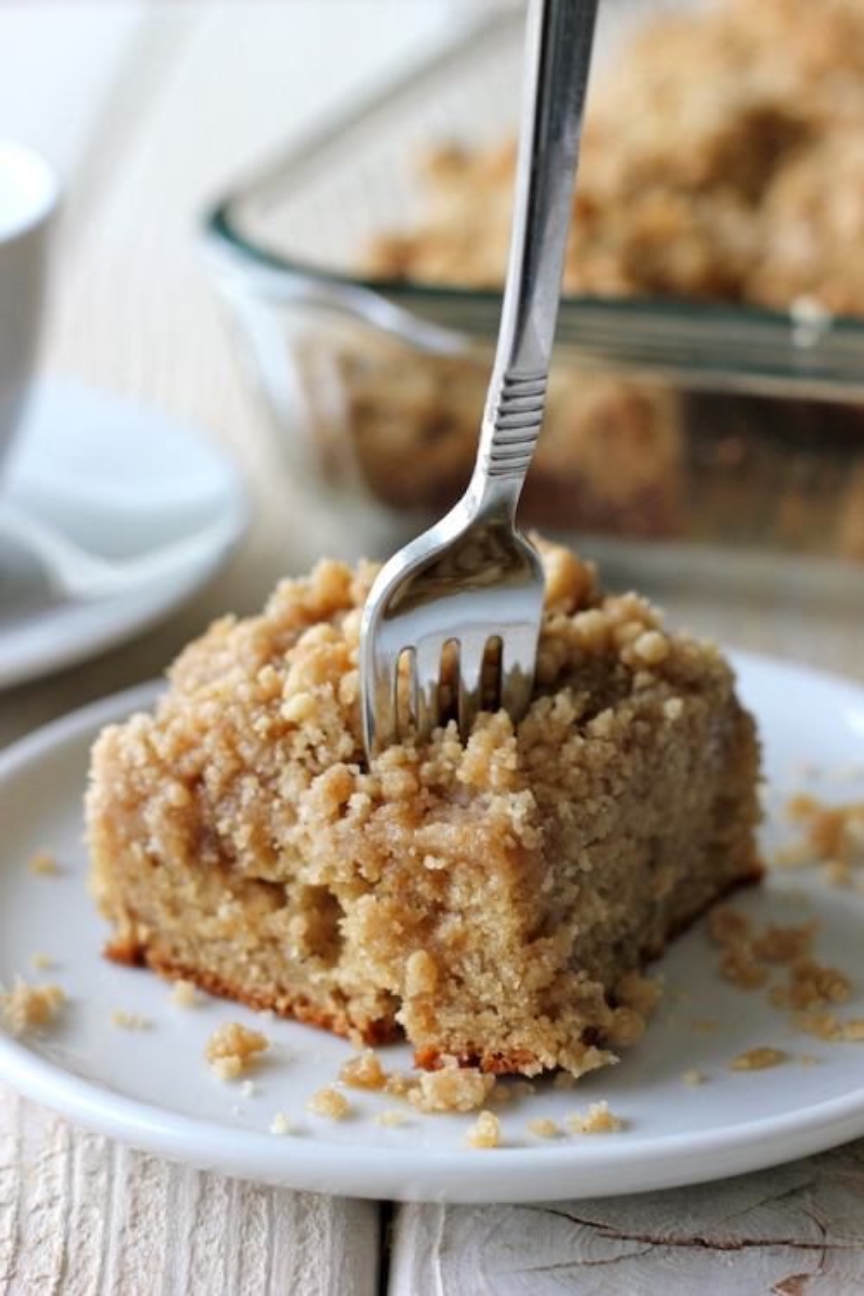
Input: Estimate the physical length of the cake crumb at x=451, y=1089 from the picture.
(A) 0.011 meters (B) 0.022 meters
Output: (A) 0.011 meters
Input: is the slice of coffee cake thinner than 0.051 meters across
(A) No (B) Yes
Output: (A) No
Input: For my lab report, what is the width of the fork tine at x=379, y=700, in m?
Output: 0.004 meters
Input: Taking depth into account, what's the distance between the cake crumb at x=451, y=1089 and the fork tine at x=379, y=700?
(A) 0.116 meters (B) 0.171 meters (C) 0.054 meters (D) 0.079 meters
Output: (C) 0.054 meters
